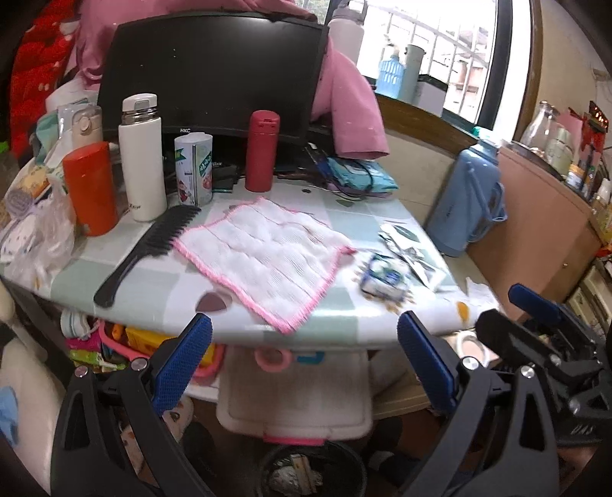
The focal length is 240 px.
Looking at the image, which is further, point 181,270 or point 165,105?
point 165,105

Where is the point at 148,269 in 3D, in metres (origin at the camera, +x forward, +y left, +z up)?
(0.251, 0.197, -0.026)

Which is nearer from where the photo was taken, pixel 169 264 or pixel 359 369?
pixel 169 264

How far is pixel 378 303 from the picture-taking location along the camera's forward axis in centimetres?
26.9

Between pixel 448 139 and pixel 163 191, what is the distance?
74.7 centimetres

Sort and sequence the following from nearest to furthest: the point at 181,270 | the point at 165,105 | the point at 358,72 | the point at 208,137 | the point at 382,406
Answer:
1. the point at 181,270
2. the point at 208,137
3. the point at 165,105
4. the point at 358,72
5. the point at 382,406

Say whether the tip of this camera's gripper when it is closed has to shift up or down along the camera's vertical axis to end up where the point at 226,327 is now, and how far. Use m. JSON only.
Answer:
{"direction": "down", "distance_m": 0.043}

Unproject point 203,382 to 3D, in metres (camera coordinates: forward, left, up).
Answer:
(0.348, 0.181, -0.241)

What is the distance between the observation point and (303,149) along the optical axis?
0.47 metres

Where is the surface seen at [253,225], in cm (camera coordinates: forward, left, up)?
(35.8, 7.8, 3.7)

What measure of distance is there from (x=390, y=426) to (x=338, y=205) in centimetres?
83.2

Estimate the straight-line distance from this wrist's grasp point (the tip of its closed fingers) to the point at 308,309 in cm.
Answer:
11.6

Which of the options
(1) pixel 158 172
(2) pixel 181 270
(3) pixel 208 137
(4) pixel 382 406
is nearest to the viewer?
(2) pixel 181 270

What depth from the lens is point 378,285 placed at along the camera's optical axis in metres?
0.27

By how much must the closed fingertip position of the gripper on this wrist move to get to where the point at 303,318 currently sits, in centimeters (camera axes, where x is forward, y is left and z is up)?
(10.3, 0.0, -3.6)

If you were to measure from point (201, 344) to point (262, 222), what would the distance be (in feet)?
0.92

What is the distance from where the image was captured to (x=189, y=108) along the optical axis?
1.261 ft

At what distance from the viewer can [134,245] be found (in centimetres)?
27.8

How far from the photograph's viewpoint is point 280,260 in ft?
0.94

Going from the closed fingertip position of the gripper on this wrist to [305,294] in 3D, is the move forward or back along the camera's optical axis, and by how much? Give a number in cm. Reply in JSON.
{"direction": "forward", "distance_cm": 12.4}

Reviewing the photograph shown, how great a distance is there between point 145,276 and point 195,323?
0.653ft

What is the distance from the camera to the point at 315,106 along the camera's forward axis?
444 mm

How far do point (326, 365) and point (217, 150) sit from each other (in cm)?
51.1

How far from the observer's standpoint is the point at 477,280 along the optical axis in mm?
586

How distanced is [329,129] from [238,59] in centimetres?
26.1

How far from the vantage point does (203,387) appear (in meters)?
0.34

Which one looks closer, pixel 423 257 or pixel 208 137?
pixel 208 137
